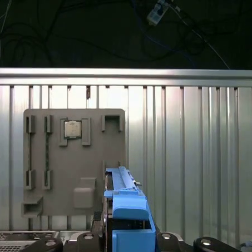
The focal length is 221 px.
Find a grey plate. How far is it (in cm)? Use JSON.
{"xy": [59, 172], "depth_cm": 44.8}
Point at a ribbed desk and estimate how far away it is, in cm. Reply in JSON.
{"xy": [201, 156], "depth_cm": 47.2}
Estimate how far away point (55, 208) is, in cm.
44.8
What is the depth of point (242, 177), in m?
0.473
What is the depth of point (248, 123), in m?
0.477
